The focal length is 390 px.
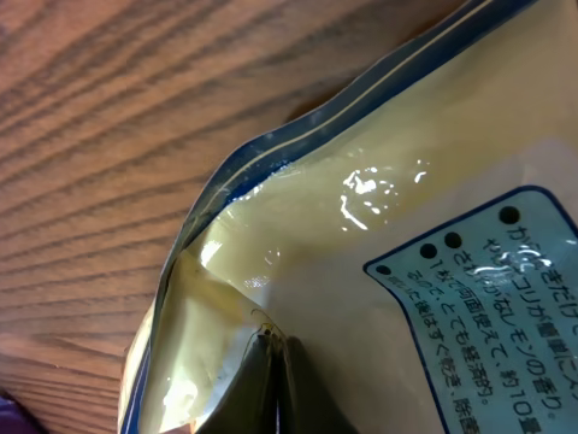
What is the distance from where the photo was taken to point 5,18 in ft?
0.33

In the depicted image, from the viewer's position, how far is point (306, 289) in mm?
95

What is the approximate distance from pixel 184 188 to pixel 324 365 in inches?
2.27

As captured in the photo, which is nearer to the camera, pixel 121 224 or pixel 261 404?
pixel 261 404

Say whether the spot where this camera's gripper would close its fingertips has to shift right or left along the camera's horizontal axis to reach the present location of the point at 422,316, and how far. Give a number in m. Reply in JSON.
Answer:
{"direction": "right", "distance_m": 0.031}

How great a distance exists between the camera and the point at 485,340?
0.08 metres

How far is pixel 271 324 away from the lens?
101 mm

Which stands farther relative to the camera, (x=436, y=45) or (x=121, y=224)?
(x=121, y=224)

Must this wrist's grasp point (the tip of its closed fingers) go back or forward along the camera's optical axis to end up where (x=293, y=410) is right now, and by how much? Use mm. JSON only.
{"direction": "back", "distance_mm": 33}

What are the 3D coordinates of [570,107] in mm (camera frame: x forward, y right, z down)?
(64, 45, -18)

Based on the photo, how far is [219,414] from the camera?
6.0 centimetres

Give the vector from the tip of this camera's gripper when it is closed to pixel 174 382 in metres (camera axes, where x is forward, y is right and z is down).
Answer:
(0.023, -0.032, 0.016)

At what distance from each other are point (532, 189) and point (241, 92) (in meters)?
0.06

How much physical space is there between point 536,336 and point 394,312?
2.6 cm

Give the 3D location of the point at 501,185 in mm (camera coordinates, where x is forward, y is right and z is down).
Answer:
(70, 38, -6)

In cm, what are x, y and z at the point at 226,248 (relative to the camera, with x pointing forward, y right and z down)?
(9.8, -1.6, 0.8)

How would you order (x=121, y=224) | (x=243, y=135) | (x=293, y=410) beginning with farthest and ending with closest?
1. (x=121, y=224)
2. (x=243, y=135)
3. (x=293, y=410)

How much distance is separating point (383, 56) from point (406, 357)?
0.209 ft

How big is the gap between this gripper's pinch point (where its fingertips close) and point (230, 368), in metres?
0.02

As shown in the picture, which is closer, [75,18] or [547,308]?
[547,308]

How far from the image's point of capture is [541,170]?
0.221 feet

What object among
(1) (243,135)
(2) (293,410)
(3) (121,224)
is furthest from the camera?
(3) (121,224)

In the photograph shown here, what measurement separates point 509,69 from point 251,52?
4.8 cm

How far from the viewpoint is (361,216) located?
0.268ft

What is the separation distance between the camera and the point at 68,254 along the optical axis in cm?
12.6

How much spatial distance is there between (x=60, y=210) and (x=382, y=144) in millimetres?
100

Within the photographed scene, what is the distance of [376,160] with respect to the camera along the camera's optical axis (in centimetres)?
7.7
